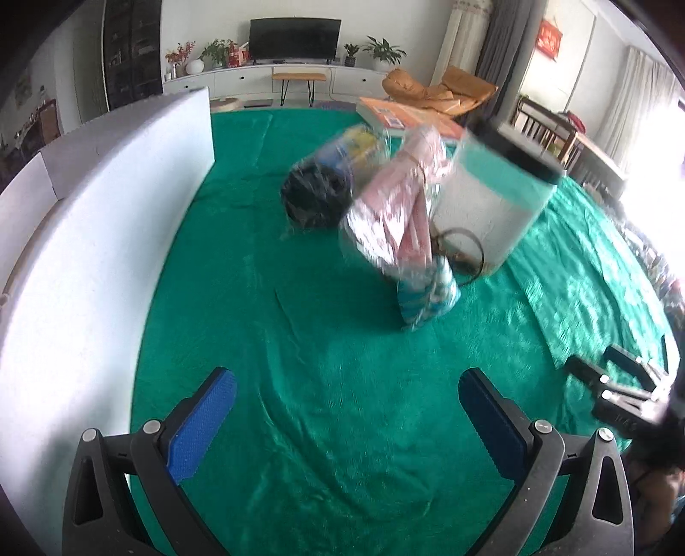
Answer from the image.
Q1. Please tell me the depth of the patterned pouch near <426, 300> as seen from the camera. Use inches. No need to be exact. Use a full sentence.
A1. The patterned pouch near <426, 300> appears at a camera distance of 6 in.

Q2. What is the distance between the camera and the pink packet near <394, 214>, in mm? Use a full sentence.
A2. The pink packet near <394, 214> sits 144 mm from the camera.

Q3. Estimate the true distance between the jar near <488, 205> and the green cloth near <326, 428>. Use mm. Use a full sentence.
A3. Taking depth into account, the jar near <488, 205> and the green cloth near <326, 428> are 173 mm apart.

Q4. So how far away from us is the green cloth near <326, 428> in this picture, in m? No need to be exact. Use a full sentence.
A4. The green cloth near <326, 428> is at a depth of 0.12 m.

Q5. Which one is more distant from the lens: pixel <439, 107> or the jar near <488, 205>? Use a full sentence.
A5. From the camera's viewpoint, the farther of pixel <439, 107> and the jar near <488, 205> is pixel <439, 107>.

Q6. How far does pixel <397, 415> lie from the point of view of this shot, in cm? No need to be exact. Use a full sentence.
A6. Along the camera's viewing axis, pixel <397, 415> is 13 cm out.

